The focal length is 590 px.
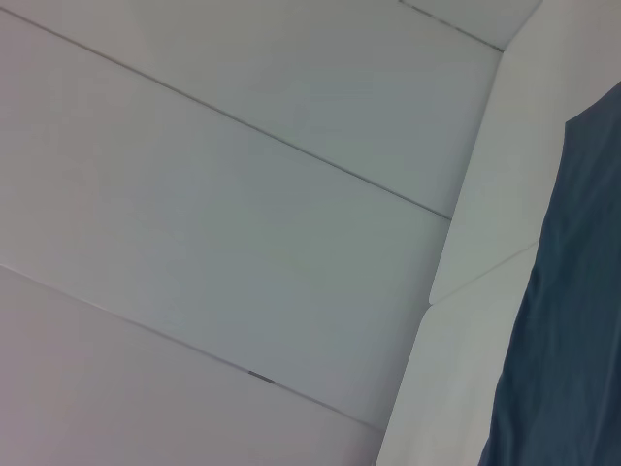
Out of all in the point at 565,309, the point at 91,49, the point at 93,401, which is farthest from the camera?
the point at 91,49

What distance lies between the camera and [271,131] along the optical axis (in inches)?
42.89

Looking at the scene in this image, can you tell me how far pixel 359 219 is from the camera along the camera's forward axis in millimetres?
1065

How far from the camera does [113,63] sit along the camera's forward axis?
1.078m

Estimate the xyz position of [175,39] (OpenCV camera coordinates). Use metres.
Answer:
(-0.264, -0.368, 1.111)

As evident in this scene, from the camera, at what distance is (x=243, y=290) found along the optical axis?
3.273 ft

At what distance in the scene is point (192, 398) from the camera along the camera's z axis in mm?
938

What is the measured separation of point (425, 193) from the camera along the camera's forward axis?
110.1cm

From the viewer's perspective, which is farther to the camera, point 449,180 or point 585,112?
point 449,180

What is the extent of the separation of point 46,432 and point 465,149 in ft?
2.856

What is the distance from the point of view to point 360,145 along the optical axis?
1110mm

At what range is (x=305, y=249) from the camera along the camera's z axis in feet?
3.392

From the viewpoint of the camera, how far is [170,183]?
1032 mm

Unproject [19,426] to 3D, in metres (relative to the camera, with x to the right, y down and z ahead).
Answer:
(-0.445, 0.287, 0.890)

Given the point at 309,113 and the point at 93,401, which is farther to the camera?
the point at 309,113

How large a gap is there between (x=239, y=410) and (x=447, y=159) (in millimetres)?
597

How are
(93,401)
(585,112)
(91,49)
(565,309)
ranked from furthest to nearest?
(91,49) > (93,401) > (585,112) > (565,309)

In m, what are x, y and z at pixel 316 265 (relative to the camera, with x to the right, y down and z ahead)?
(0.001, 0.053, 1.029)

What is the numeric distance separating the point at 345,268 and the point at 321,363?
6.70 inches

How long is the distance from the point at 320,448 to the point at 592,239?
571mm

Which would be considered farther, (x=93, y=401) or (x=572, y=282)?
(x=93, y=401)

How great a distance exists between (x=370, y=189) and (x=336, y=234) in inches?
4.35

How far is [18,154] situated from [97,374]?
39.8 cm
